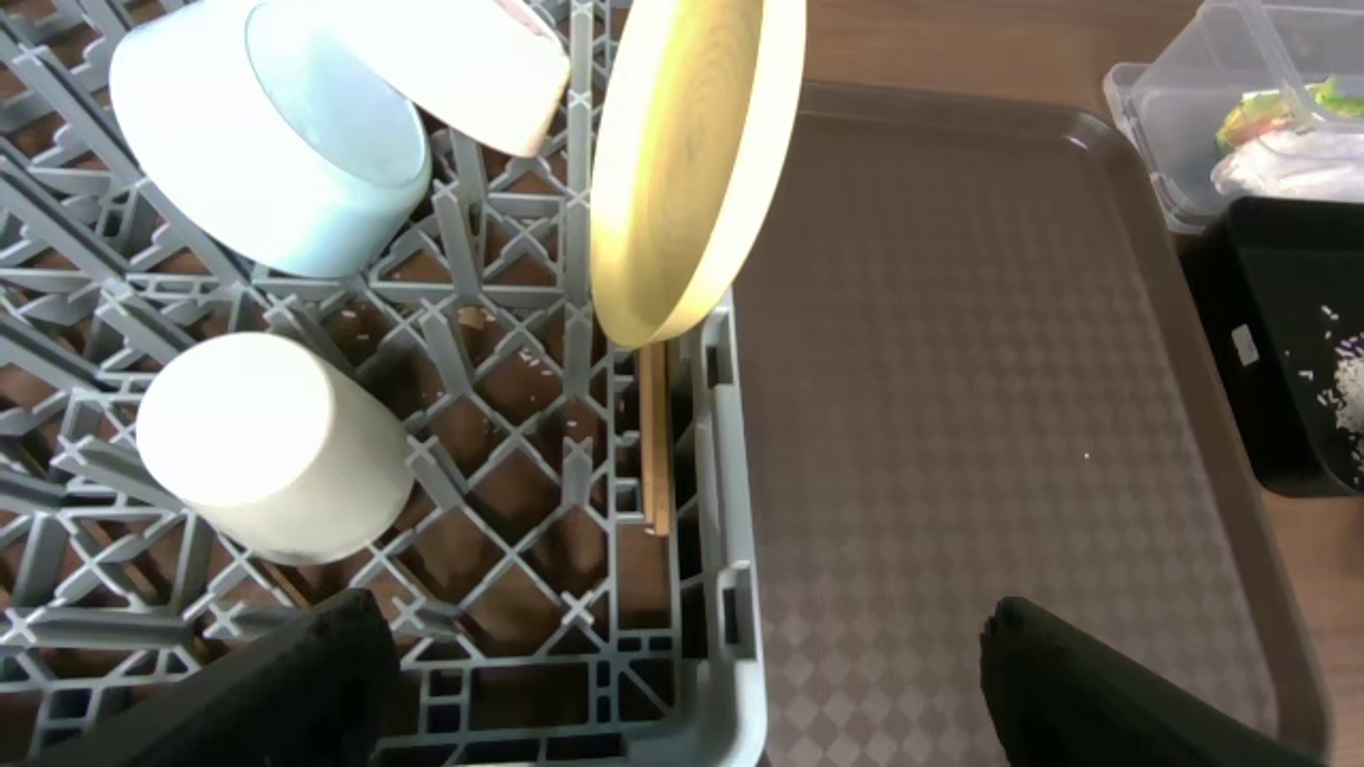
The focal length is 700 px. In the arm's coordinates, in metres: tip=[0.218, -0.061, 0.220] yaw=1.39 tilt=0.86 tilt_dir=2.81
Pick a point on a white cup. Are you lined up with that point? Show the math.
White cup: at (271, 444)
Going straight down, the gripper lands at: (595, 657)
Error right in the picture ≈ -0.110 m
Error up in the picture ≈ 0.060 m
Picture right, in the arm's axes = (cos(yaw), sin(yaw)) = (cos(1.39), sin(1.39)) = (0.180, 0.984)
Picture up, in the arm's axes = (-sin(yaw), cos(yaw)) = (-0.984, 0.180)
Move = error right · picture right + error up · picture up = -0.110 · (0.180, 0.984) + 0.060 · (-0.984, 0.180) = (-0.079, -0.097) m
New position = tip + move = (0.218, -0.061) + (-0.079, -0.097) = (0.139, -0.158) m
Length of the move = √((-0.079)² + (-0.097)²) = 0.125 m
Lined up (within 0.02 m)? 0.125 ≥ 0.02, so no
